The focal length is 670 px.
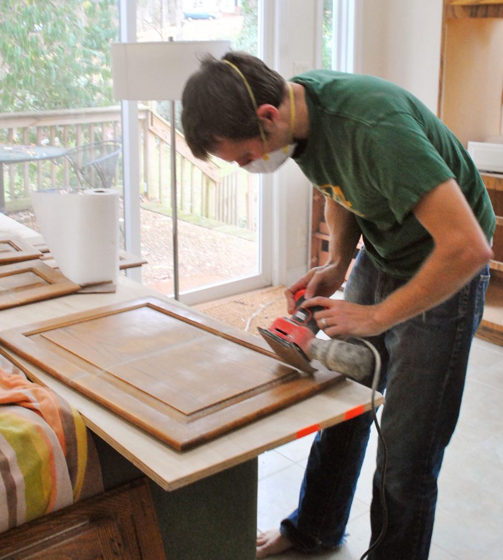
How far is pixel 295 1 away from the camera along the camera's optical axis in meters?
3.74

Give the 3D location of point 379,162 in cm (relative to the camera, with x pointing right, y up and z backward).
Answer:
(22, 20, -114)

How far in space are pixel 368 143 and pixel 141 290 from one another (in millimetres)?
812

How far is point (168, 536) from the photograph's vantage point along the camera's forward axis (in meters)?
1.31

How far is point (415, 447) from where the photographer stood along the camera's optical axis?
141 cm

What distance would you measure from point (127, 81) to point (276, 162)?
123 cm

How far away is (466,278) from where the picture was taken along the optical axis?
3.82 feet

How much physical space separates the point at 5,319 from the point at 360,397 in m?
0.84

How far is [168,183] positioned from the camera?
11.8 feet

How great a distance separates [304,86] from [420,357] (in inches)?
23.5

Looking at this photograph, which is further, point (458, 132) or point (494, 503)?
point (458, 132)

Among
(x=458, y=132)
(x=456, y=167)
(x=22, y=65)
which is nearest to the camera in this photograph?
(x=456, y=167)

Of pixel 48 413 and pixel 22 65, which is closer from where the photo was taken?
pixel 48 413

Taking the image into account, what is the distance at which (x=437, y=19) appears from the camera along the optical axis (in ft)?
12.1

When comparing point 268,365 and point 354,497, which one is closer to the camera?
point 268,365

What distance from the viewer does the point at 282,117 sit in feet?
4.05

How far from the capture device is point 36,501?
1.05 meters

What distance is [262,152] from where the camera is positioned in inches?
49.6

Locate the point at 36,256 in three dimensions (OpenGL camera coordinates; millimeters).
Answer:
(-613, 68, -1910)

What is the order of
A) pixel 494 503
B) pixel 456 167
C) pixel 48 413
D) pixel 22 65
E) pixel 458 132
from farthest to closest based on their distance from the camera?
pixel 458 132
pixel 22 65
pixel 494 503
pixel 456 167
pixel 48 413

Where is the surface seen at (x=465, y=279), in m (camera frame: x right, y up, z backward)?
(0.37, 0.00, -1.17)

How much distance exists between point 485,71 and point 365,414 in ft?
8.69

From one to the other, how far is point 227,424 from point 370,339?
1.98ft
